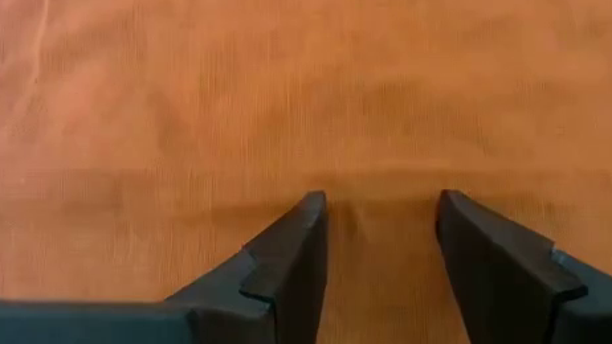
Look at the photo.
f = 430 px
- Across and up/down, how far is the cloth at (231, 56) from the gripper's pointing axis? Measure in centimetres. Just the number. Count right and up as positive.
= (-4.4, 3.7)
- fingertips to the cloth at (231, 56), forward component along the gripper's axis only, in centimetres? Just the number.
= 2.9
